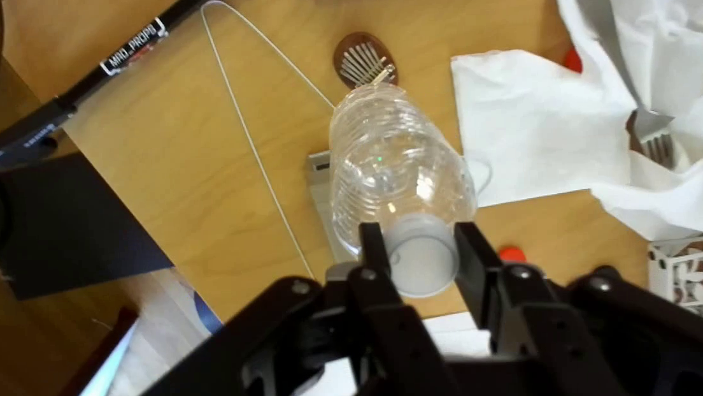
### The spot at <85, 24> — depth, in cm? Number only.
45.4

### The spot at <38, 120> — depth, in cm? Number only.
45.8

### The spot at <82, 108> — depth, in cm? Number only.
48.3

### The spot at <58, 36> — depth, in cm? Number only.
45.9

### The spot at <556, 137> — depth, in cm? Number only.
48.7

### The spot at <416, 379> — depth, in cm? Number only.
8.1

